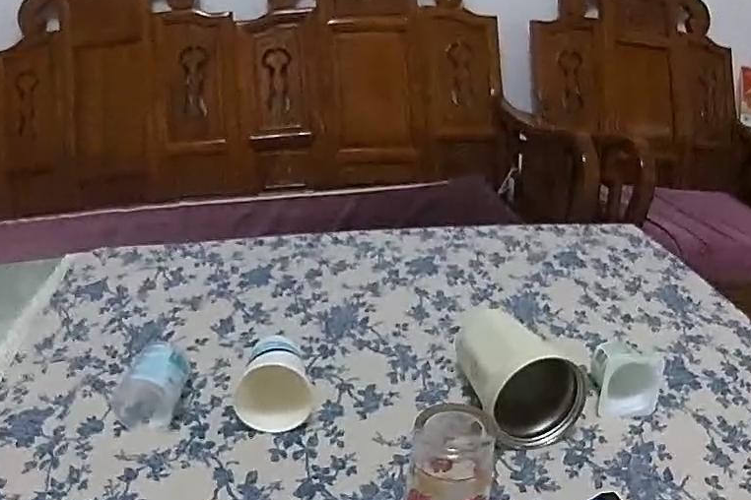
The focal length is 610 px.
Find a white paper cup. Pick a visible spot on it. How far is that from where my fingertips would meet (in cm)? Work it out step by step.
Where the fingertips would meet: pixel (334, 490), depth ≈ 13.1 cm
White paper cup: pixel (274, 400), depth ≈ 53.9 cm
Forward = object depth − fingertip depth = 53.9 − 13.1 = 40.8 cm
Right of the fingertips ≈ -5.5 cm
Down from the fingertips ≈ 2.5 cm
Distance = √(forward² + right² + down²) = √(40.8² + (-5.5)² + 2.5²) = 41.2 cm
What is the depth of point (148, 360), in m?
0.556
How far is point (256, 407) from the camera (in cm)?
53.9
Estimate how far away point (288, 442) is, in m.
0.534
